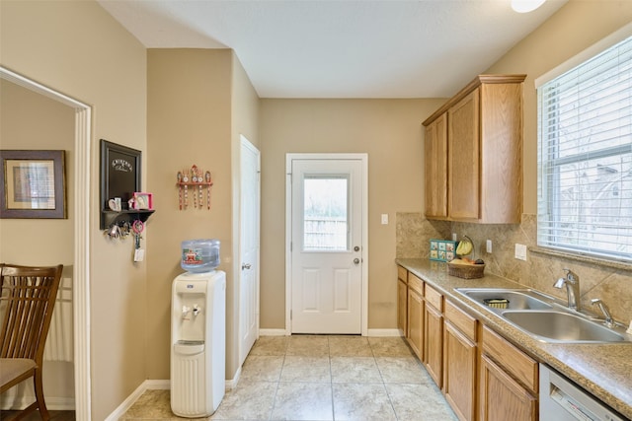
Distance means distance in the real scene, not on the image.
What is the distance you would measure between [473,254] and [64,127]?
3537 millimetres

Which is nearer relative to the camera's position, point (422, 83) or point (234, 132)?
point (234, 132)

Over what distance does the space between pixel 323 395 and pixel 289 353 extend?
715 millimetres

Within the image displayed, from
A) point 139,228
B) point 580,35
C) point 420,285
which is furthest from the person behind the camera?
point 420,285

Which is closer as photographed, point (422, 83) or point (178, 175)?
point (178, 175)

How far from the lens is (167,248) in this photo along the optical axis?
88.1 inches

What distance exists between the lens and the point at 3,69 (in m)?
1.24

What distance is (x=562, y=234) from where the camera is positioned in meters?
1.77

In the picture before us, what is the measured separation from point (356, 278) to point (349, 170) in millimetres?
1256

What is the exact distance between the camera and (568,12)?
1717mm

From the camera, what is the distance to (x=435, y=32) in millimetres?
2025

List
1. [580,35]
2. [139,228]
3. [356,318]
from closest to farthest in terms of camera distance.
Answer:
[580,35] < [139,228] < [356,318]

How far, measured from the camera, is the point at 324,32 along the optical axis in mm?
2021

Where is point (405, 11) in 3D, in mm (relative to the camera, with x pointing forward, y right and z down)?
(1812, 579, -1293)

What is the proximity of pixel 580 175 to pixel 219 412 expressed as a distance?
282cm

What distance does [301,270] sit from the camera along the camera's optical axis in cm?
324

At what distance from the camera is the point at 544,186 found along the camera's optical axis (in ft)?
6.23

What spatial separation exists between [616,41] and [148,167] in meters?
3.02

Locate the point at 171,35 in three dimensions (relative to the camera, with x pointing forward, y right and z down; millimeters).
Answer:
(2094, -1084, -1310)

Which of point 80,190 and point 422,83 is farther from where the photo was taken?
point 422,83

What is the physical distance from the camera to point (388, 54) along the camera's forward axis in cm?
232

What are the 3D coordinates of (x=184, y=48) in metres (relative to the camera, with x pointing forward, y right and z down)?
(2.24, -1.06, -1.30)

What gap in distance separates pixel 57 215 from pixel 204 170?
1.02 meters
